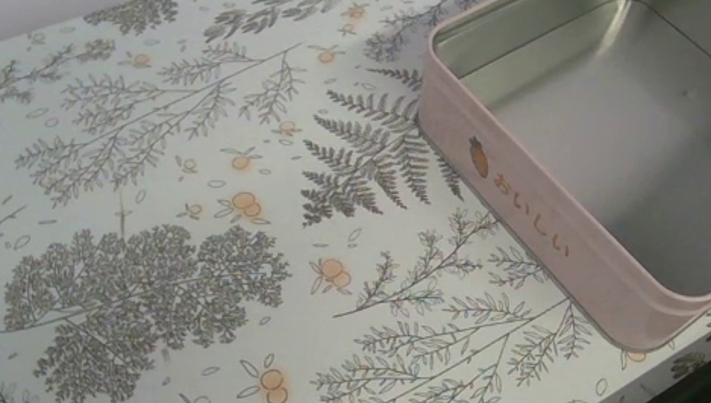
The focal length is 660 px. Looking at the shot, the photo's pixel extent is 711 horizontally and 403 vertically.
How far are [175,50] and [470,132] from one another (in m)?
0.187

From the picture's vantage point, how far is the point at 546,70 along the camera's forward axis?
389 mm

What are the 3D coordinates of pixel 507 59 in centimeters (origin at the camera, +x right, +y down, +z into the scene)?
(8.9, -8.2, 38.5)

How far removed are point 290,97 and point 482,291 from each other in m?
0.156

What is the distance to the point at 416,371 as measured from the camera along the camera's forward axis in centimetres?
29.0

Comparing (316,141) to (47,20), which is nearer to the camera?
(316,141)

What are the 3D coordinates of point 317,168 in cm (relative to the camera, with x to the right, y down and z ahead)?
(-1.9, -1.7, 35.2)

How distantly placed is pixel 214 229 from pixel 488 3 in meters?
0.182

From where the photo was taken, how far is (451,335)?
0.299m

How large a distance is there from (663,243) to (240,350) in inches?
8.52

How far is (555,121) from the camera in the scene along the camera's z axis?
0.368 metres

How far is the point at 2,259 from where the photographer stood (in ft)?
1.059

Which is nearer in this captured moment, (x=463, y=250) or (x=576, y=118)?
(x=463, y=250)

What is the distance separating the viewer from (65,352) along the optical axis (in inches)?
11.69

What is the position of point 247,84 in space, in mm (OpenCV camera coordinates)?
(-60, -66, 384)

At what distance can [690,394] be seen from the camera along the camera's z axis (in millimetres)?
266

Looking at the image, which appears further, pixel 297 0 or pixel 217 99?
pixel 297 0

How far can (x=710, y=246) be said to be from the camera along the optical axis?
32.4 centimetres

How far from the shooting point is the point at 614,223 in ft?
1.088

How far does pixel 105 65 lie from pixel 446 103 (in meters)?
0.201

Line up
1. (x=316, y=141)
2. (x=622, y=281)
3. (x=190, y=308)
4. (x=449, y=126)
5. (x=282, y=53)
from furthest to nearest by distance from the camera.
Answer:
1. (x=282, y=53)
2. (x=316, y=141)
3. (x=449, y=126)
4. (x=190, y=308)
5. (x=622, y=281)

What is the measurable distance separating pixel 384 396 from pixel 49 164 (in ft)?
0.697

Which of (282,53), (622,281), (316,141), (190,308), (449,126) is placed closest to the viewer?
(622,281)
